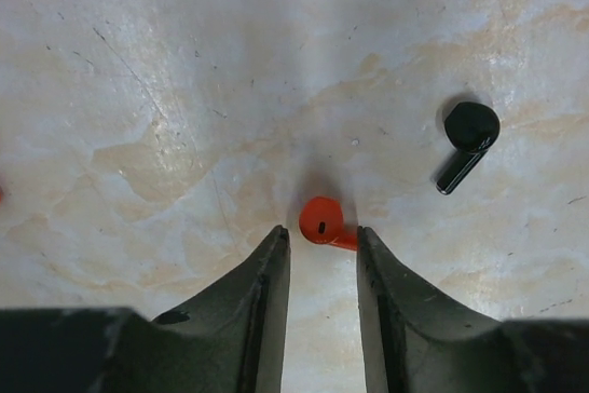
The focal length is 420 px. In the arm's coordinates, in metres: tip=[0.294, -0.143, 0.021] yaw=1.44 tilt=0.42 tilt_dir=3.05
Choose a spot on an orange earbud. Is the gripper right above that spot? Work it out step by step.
Orange earbud: pixel (322, 220)
Going straight down, the gripper lands at: (324, 238)
Gap right in the image ≈ -0.001 m
Gap up in the image ≈ 0.008 m
Image right, in the arm's axes = (cos(yaw), sin(yaw)) = (cos(1.44), sin(1.44)) = (0.130, 0.991)
Image up, in the arm's axes = (-sin(yaw), cos(yaw)) = (-0.991, 0.130)
Move = gap right × image right + gap up × image up = -0.001 × (0.130, 0.991) + 0.008 × (-0.991, 0.130) = (-0.008, 0.000) m
Goal = tip + move = (0.294, -0.143) + (-0.008, 0.000) = (0.286, -0.143) m
Length of the move = √((-0.008)² + 0.000²) = 0.008 m
Lined up (within 0.02 m)? 0.008 < 0.02, so yes
